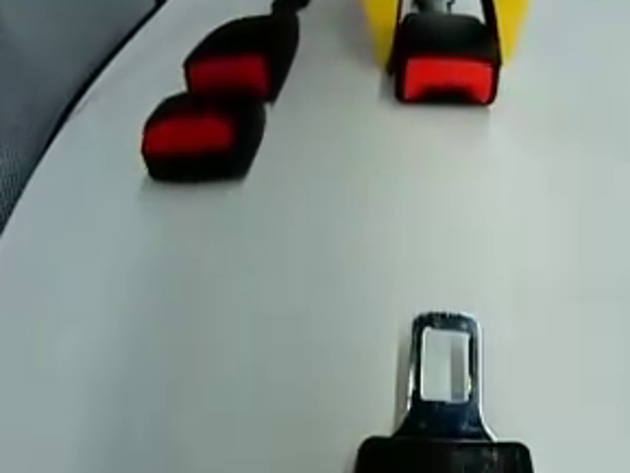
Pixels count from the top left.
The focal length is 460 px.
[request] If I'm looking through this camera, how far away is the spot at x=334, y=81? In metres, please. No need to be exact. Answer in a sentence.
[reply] The spot at x=334, y=81 lies at roughly 0.25 m from the camera.
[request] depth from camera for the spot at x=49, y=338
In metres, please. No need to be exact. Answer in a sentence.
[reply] Relative to the camera, the spot at x=49, y=338 sits at a depth of 0.18 m.
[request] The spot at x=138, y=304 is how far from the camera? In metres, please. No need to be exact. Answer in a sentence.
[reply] From the viewpoint of this photo, the spot at x=138, y=304 is 0.18 m away.
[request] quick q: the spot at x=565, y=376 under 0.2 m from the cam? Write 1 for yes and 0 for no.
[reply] 1
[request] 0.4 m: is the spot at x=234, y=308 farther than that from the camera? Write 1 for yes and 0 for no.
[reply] 0
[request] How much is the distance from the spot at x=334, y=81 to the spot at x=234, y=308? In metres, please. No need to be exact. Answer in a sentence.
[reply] The spot at x=334, y=81 and the spot at x=234, y=308 sit about 0.14 m from each other.
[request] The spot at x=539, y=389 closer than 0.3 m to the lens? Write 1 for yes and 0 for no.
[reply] 1
